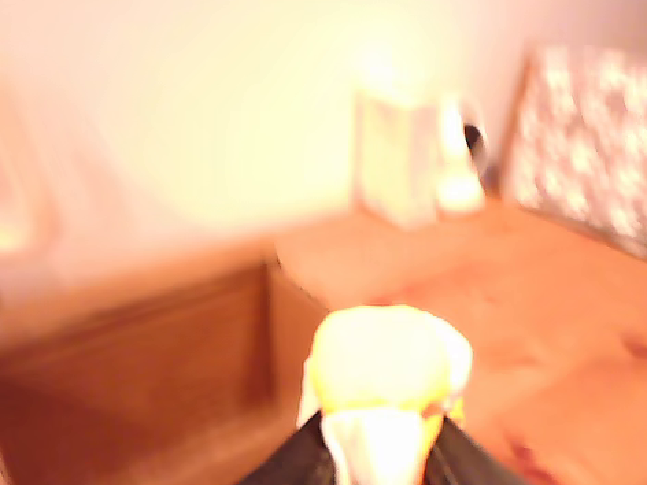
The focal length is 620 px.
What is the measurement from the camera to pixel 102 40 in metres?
0.562

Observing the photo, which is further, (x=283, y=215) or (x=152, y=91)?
(x=283, y=215)

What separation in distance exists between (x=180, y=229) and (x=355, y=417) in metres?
0.612

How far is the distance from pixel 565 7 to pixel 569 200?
0.299 m

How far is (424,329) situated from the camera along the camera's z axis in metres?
0.103

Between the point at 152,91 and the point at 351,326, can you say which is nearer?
the point at 351,326

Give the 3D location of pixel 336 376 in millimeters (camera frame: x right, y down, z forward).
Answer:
(2, 21, 96)

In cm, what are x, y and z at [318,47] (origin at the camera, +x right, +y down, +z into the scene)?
(-0.5, -21.2, 68.6)

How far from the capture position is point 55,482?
30.5 cm

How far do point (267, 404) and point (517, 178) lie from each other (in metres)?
0.588

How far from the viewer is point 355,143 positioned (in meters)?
0.773

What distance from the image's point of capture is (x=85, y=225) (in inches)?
24.47

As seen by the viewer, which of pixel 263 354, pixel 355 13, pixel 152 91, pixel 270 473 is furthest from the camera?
pixel 355 13

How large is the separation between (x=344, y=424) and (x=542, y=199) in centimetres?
77.4

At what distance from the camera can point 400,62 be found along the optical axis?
757mm

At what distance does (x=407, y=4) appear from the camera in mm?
729

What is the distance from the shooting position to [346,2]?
0.683 m

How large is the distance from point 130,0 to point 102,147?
13.4 centimetres

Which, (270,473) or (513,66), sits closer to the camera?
(270,473)

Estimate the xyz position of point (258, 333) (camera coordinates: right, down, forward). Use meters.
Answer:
(-0.035, 0.049, 0.331)

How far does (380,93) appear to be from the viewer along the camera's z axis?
0.716 meters

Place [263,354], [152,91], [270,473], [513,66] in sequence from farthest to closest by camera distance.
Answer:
[513,66] → [152,91] → [263,354] → [270,473]

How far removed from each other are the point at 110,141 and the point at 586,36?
715mm
